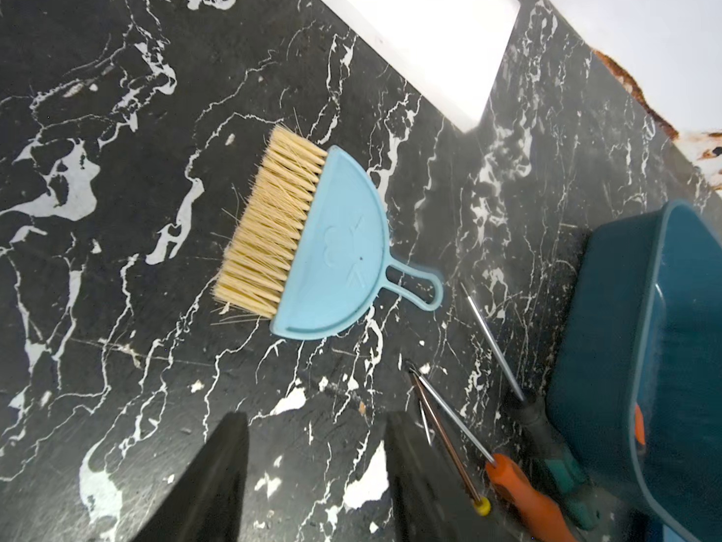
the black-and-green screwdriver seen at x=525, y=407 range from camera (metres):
0.246
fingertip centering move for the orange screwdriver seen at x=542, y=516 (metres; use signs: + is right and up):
0.159, -0.181
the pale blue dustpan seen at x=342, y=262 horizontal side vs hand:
right
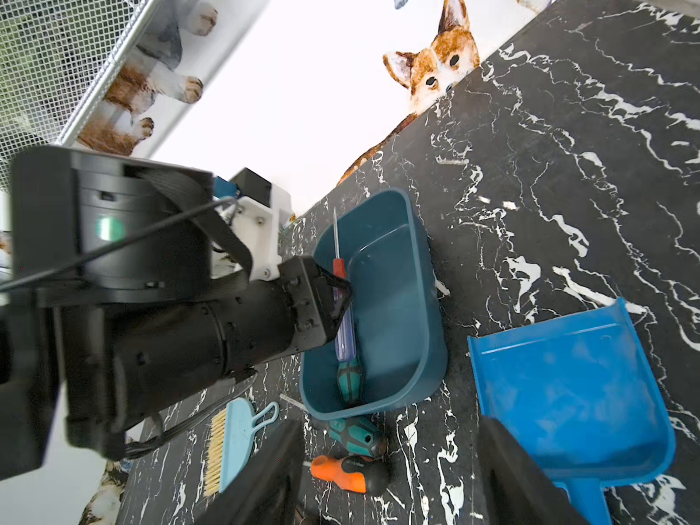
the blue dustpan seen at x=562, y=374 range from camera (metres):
0.238
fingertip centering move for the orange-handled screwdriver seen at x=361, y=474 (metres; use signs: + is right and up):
-0.029, -0.199
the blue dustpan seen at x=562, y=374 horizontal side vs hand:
right
